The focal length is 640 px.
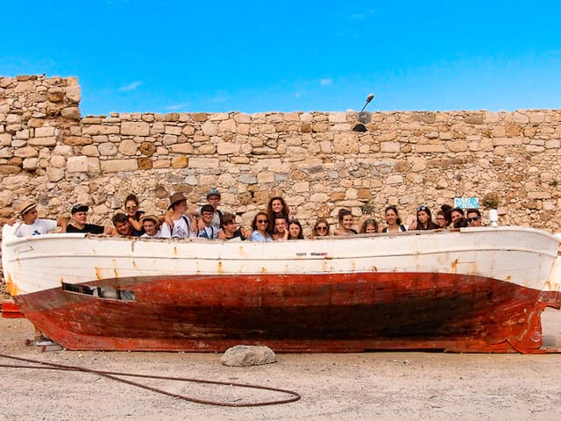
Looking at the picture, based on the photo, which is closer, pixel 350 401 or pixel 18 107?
pixel 350 401

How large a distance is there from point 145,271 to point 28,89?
5.06 meters

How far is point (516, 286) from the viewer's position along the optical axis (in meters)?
6.18

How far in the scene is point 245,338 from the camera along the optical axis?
6359mm

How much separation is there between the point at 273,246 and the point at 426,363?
177cm

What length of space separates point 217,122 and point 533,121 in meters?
5.00

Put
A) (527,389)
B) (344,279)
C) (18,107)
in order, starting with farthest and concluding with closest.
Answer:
(18,107) > (344,279) > (527,389)

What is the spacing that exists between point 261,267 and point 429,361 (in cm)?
179

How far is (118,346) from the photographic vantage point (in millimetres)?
6598

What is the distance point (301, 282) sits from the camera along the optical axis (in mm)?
6004

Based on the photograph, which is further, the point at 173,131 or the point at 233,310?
the point at 173,131

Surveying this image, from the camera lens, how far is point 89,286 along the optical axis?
21.1ft

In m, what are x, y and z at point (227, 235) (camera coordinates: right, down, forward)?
(-0.57, 0.27, 6.91)

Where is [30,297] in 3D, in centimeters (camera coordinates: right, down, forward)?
(-270, 94, 689)

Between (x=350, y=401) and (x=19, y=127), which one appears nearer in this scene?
(x=350, y=401)

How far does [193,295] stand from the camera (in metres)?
6.14

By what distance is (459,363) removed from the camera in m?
5.84

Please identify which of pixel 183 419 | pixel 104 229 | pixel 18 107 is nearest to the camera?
pixel 183 419

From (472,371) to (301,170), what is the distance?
198 inches

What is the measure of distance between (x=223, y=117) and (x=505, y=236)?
5191mm

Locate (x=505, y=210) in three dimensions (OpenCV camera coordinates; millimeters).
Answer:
(3550, 7, 10062)

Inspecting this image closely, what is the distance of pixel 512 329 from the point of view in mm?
6309

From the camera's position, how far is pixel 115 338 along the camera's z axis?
6605 millimetres
